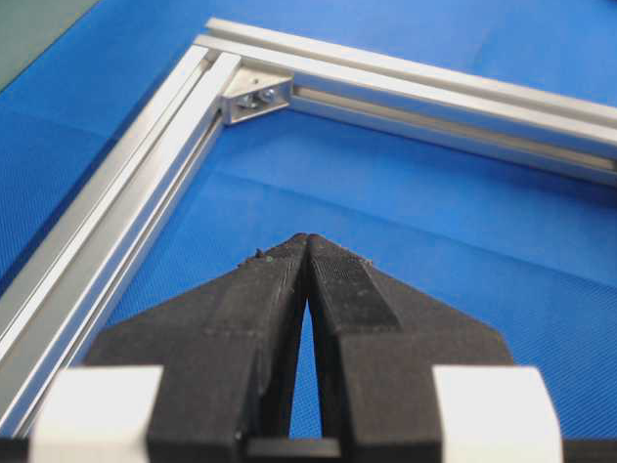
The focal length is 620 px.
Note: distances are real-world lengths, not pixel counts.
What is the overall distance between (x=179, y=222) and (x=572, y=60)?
0.908ft

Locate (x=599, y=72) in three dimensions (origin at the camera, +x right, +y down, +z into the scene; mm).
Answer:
(184, -101, 394)

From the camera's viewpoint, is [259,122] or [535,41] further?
[535,41]

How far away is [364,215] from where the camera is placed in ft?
0.990

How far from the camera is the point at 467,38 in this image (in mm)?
407

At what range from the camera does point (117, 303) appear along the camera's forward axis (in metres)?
0.258

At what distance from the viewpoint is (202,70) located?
1.067 feet

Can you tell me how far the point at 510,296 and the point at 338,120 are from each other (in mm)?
133

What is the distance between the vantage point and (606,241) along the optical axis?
1.000 feet

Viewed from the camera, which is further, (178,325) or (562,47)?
(562,47)

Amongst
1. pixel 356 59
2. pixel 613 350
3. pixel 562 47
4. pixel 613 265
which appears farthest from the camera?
pixel 562 47

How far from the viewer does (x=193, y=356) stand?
71mm

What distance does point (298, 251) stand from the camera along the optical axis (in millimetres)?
138

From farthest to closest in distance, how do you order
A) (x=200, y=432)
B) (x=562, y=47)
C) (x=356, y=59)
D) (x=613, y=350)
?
(x=562, y=47) → (x=356, y=59) → (x=613, y=350) → (x=200, y=432)

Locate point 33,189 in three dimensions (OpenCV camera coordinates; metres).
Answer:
(-0.132, -0.020, 0.296)

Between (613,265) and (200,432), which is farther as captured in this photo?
(613,265)

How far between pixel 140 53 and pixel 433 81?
0.175 meters

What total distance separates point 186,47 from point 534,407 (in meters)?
0.353

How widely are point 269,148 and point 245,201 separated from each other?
0.129 feet

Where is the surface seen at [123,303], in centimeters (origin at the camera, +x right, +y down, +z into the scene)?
(-7.7, 3.0, 25.9)

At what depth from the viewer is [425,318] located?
83 millimetres

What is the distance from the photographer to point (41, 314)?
0.217 metres

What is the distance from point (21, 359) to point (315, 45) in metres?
0.217
